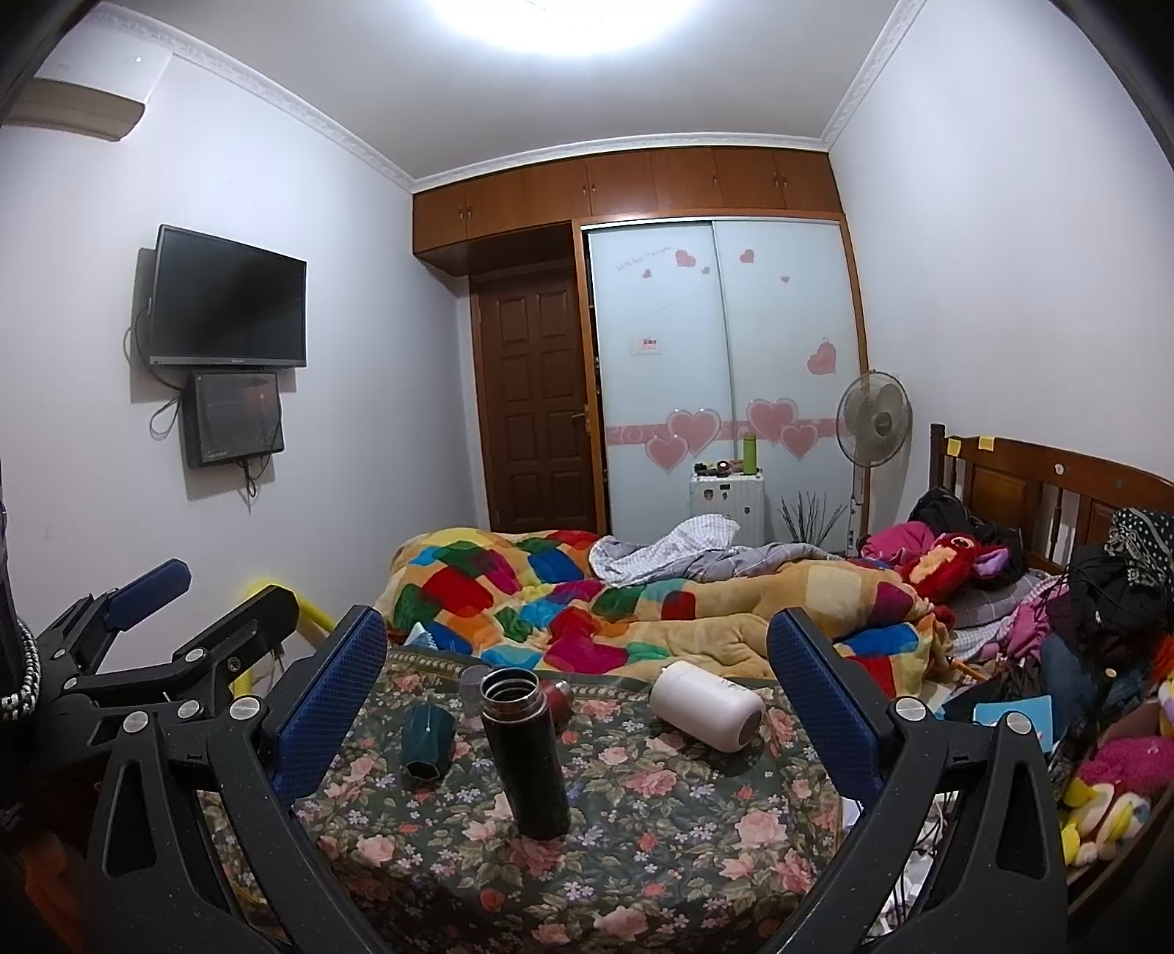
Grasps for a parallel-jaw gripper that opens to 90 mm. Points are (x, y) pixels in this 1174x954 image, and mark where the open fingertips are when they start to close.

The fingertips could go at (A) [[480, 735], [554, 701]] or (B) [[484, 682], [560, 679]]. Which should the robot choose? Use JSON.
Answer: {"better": "A", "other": "misses"}

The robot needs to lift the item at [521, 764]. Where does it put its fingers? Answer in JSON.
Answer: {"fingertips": [[470, 719], [559, 703]]}

